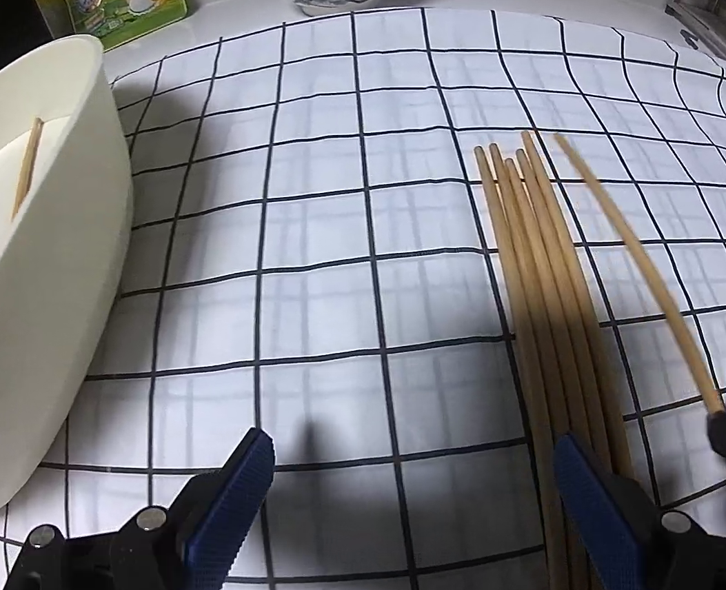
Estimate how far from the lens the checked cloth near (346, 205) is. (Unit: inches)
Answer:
7.3 inches
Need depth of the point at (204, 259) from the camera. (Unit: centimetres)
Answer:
17.8 centimetres
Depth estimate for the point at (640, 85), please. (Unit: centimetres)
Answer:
22.4 centimetres
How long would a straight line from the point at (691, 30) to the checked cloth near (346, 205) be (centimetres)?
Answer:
47.4 centimetres
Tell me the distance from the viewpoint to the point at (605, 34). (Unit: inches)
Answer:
8.7 inches
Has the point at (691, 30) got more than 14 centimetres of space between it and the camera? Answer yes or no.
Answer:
yes
